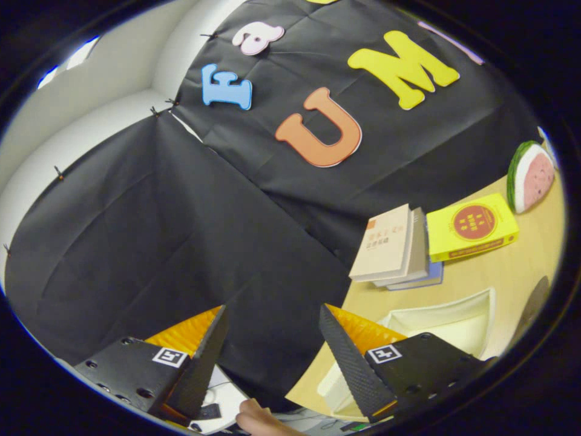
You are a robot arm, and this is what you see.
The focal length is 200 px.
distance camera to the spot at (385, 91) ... 46.6 cm.
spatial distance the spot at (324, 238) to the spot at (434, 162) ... 67.1 cm.
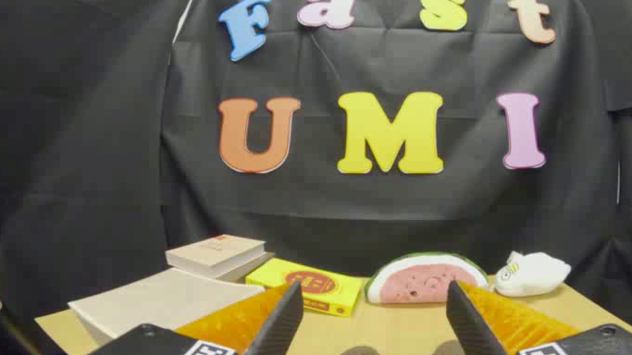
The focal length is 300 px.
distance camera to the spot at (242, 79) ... 111.8 cm.
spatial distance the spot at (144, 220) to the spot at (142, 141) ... 35.1 cm.
